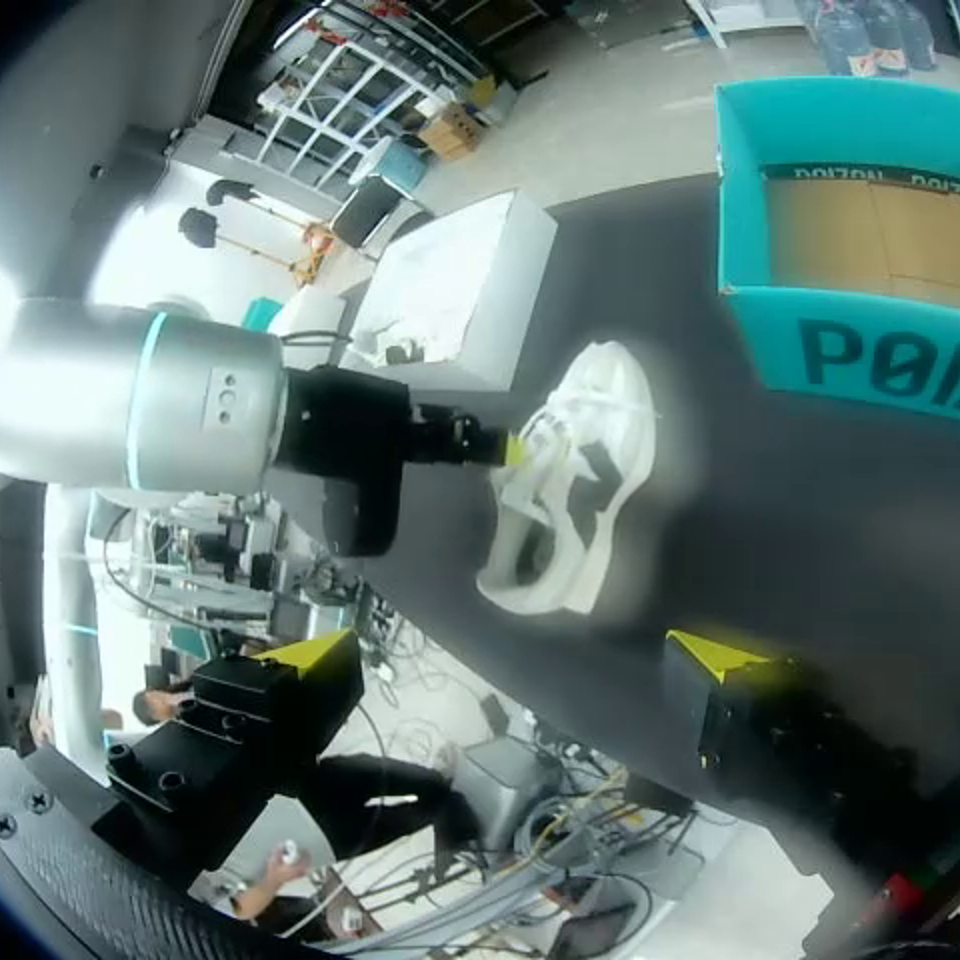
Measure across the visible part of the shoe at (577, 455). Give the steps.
Actual size ≈ 27.6 cm
Edges: (513, 610), (623, 348)
Size in pixels = √((623 - 513)² + (610 - 348)²) = 284 px
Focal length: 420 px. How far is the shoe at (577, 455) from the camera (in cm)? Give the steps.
Distance = focal length × actual size / size in pixels = 420 × 27.6 / 284 = 40.8 cm
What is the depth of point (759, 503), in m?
0.331
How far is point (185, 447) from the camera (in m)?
0.154
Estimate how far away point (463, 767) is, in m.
1.030
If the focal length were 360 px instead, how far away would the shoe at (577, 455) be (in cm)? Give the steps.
Distance = focal length × actual size / size in pixels = 360 × 27.6 / 284 = 35.0 cm
